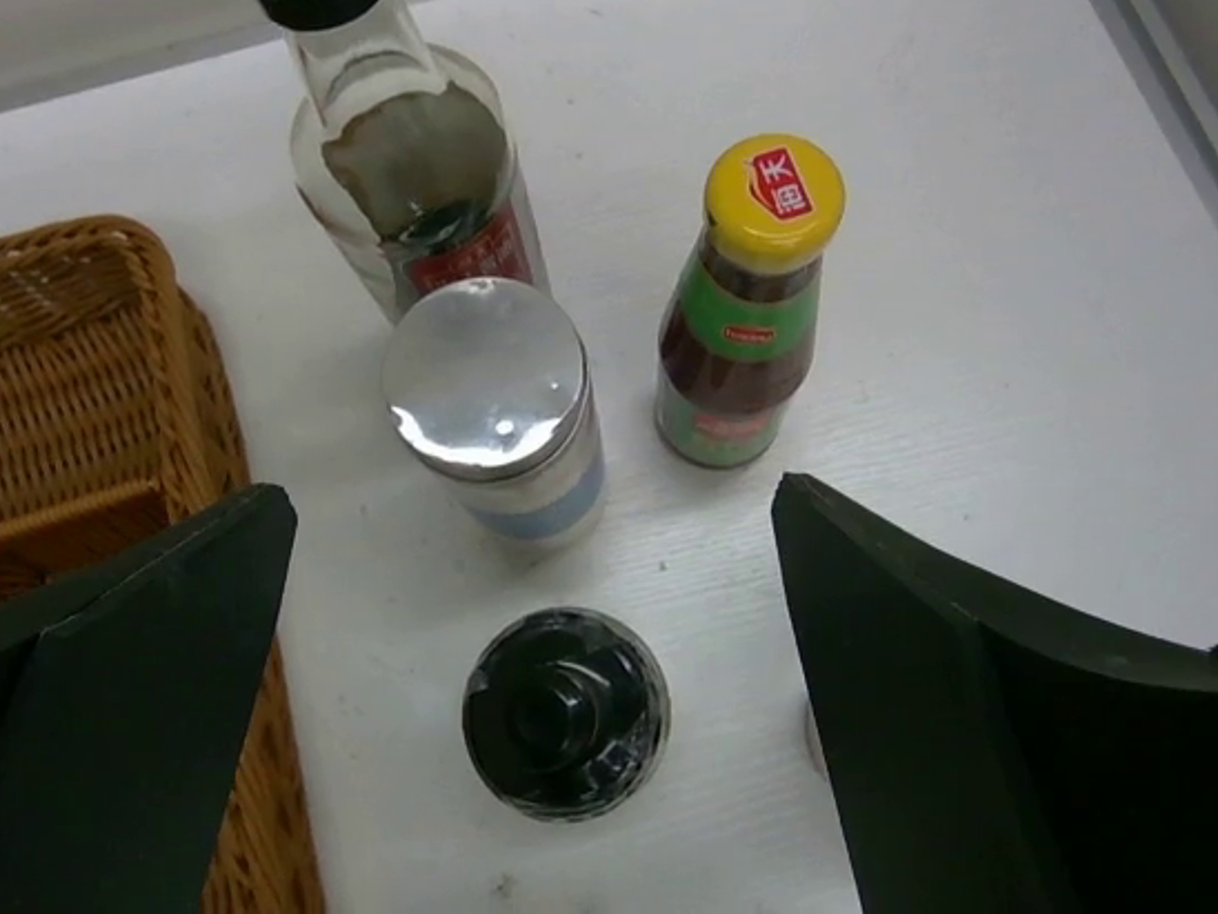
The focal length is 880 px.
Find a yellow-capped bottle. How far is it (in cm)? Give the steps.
Pixel: (745, 303)
Edge pixels: (675, 283), (816, 318)
Size in the image = √((816 - 675)² + (318 - 283)²) = 145 px
Physical size ≈ 4.1 cm
Distance = focal length × physical size / size in the image = 880 × 4.1 / 145 = 24.9 cm
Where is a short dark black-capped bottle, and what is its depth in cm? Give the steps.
Pixel: (567, 710)
Edge pixels: (566, 608), (566, 819)
Size in the image = 819 - 608 = 211 px
Physical size ≈ 5.7 cm
Distance = focal length × physical size / size in the image = 880 × 5.7 / 211 = 23.8 cm
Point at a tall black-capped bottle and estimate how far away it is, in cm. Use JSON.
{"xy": [381, 94], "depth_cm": 20.8}
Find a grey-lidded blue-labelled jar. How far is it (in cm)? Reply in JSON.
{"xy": [492, 405], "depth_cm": 23.5}
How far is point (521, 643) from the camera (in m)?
0.251
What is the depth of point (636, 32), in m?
0.454
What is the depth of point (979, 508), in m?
0.361
